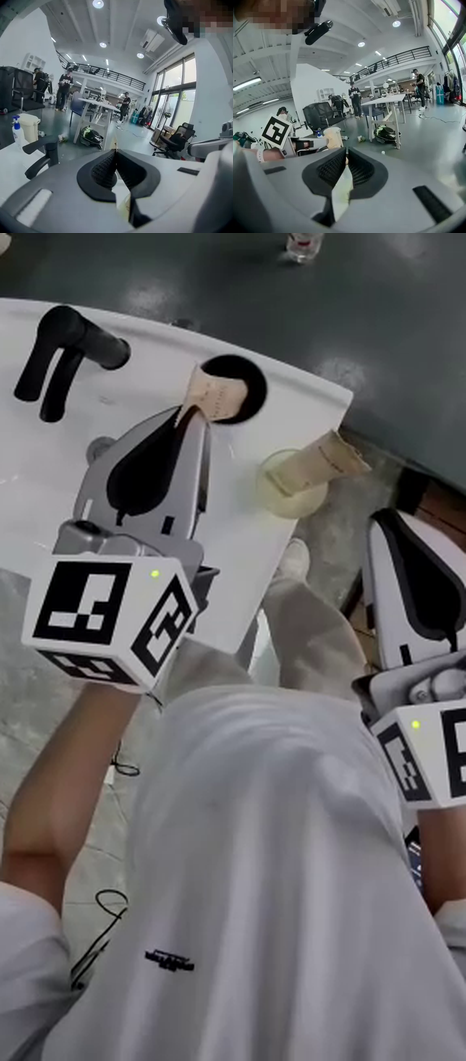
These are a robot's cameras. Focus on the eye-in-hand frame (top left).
What depth does the camera see the surface at (x=147, y=144) at (m)?
Around 1.89 meters

How far into the scene is the surface at (x=142, y=140), counting from the camera (m)?
Around 2.05 meters

What is the distance between the camera and the surface at (x=124, y=134) (m)?
Around 2.14 meters

Is the distance from the camera to the surface at (x=145, y=67) greater than the distance to the surface at (x=82, y=136)? Yes or no?
Yes

